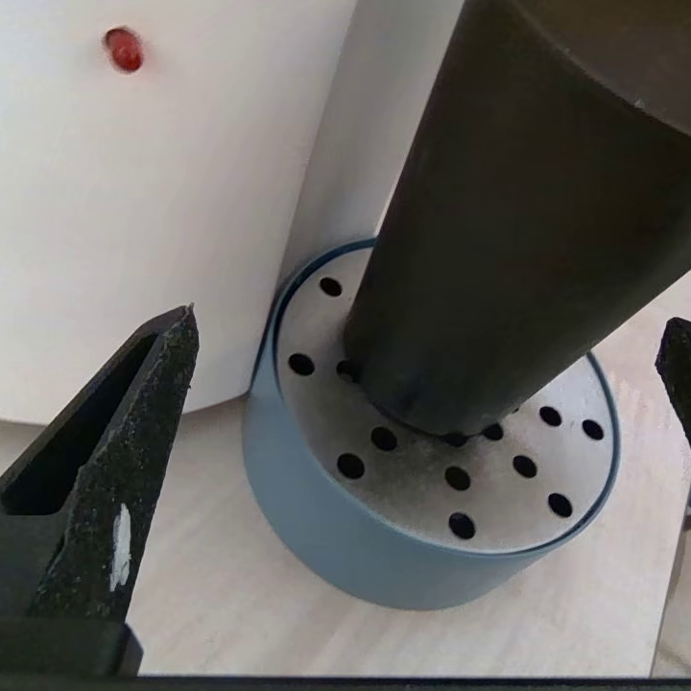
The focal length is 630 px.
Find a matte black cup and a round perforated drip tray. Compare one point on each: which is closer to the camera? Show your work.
Matte black cup: pixel (555, 212), depth ≈ 11.3 cm
Round perforated drip tray: pixel (373, 547), depth ≈ 17.3 cm
Compare the depths: 11.3 < 17.3
Answer: matte black cup
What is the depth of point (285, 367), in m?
0.18
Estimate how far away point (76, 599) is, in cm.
7.2
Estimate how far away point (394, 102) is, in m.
0.17
